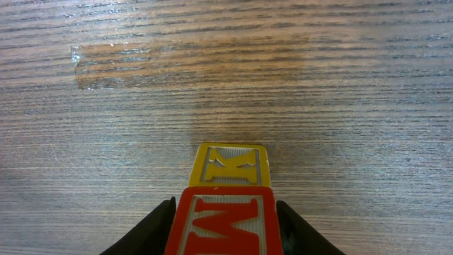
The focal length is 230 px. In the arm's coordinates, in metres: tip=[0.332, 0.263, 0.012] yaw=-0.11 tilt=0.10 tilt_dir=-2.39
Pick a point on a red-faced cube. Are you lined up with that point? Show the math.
Red-faced cube: pixel (225, 223)
Where the gripper would land: (227, 175)
Offset right in the picture ~ 0.002 m
Offset up in the picture ~ 0.020 m, ignoring height (the point only appears below the landing spot because of the viewpoint)
Picture right, in the arm's axes = (cos(yaw), sin(yaw)) = (cos(-0.11), sin(-0.11)) = (0.994, -0.110)
Picture up, in the arm's axes = (-sin(yaw), cos(yaw)) = (0.110, 0.994)
Move = offset right * picture right + offset up * picture up = 0.002 * (0.994, -0.110) + 0.020 * (0.110, 0.994) = (0.004, 0.020) m
New position = tip + move = (0.332, 0.263) + (0.004, 0.020) = (0.336, 0.283) m
Length of the move = sqrt(0.004**2 + 0.020**2) = 0.02040 m
Lined up (within 0.02 m)? 0.02040 >= 0.02, so no
